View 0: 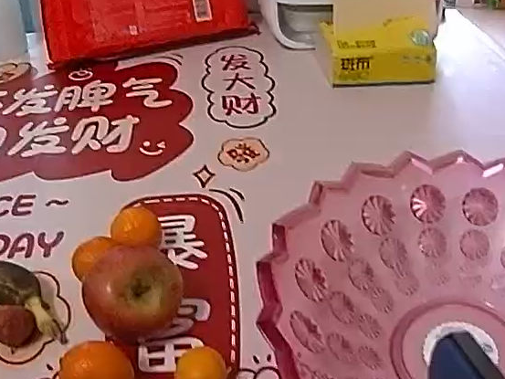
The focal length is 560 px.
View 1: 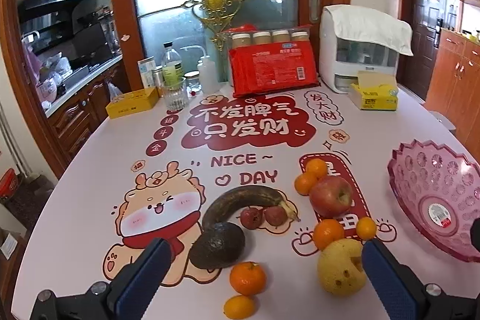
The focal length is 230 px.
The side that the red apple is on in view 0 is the left.
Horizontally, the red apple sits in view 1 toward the right.
